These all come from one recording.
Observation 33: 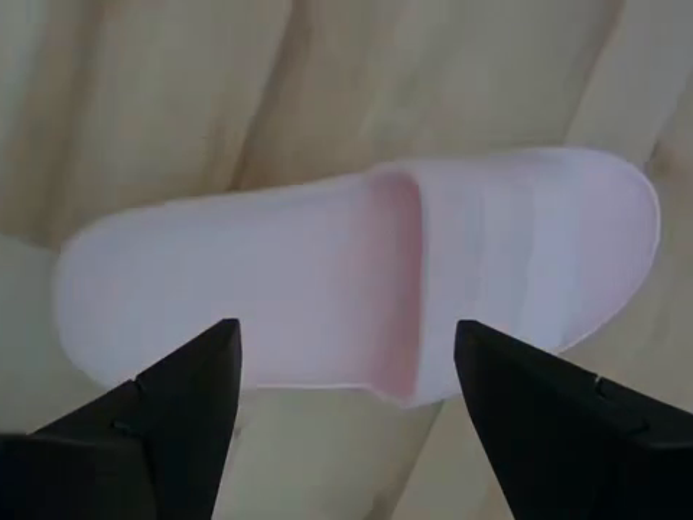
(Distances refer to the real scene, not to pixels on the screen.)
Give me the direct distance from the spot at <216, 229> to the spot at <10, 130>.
Close to 9.5 cm.
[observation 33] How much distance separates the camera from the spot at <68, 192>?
Roughly 18.6 cm.
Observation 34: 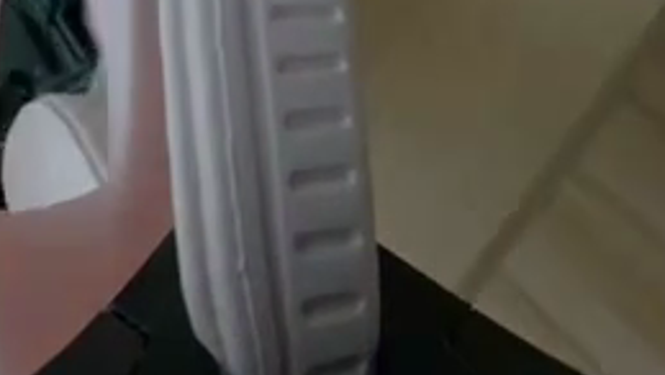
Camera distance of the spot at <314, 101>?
The camera is 7.5 cm from the spot at <314, 101>.
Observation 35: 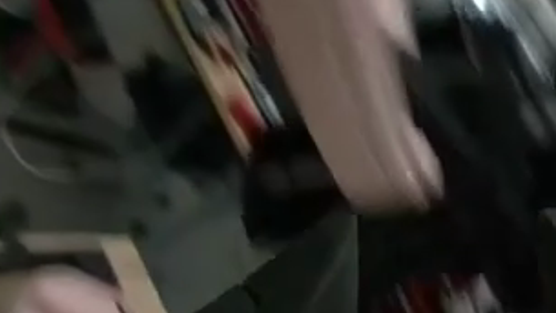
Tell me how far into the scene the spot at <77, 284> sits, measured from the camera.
Maybe 65.5 cm.
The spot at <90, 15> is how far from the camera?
270.3 cm or so.
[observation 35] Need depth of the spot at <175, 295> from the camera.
273.1 cm or so.
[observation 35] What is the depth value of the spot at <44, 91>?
266.0 cm from the camera.
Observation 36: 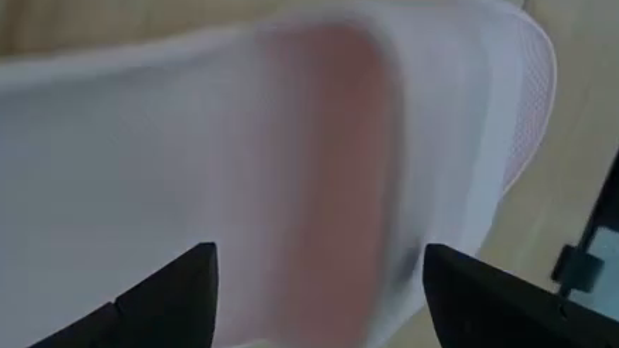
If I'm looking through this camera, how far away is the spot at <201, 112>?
It's roughly 12.9 cm from the lens.
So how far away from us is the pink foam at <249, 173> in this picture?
14.0 cm or so.
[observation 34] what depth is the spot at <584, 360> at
The spot at <584, 360> sits about 35.5 cm away.
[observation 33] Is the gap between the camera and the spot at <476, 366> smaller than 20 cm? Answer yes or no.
Yes.
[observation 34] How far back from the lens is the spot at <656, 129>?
I'd say 32.8 cm.
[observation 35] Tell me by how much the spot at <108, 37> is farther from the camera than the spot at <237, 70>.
That's about 48.0 cm.
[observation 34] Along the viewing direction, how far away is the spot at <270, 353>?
7.1 cm from the camera.
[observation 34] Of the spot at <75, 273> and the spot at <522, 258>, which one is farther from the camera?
The spot at <522, 258> is farther.
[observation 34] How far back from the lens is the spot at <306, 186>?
It's roughly 7.4 cm from the lens.
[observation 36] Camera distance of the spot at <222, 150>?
Estimated at 13.6 cm.
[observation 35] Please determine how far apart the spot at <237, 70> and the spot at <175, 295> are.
About 105.3 cm.
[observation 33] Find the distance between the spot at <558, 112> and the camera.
22.8 cm.
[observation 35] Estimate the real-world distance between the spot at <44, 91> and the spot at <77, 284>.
~217.5 cm
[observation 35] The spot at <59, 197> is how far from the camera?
I'd estimate 239.2 cm.
